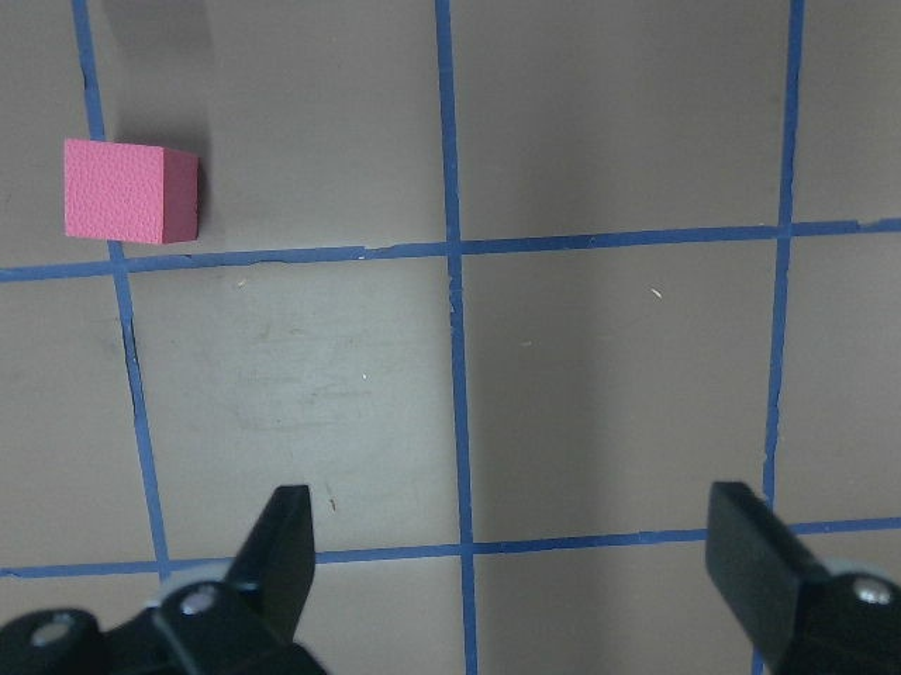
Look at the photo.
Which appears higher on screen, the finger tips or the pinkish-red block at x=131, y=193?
The pinkish-red block at x=131, y=193.

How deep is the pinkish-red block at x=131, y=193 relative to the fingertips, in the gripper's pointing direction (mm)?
257 mm.

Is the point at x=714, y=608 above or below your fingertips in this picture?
Below.

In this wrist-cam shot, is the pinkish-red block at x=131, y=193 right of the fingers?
No.

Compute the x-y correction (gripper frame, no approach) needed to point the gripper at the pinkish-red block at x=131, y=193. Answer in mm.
Left by 219 mm and up by 73 mm.

